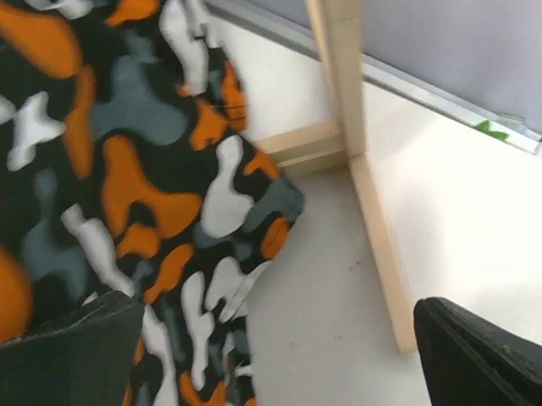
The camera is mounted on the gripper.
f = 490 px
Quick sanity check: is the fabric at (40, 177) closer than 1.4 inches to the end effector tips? no
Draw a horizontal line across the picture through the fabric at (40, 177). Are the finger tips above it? no
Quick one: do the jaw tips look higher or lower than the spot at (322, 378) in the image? higher
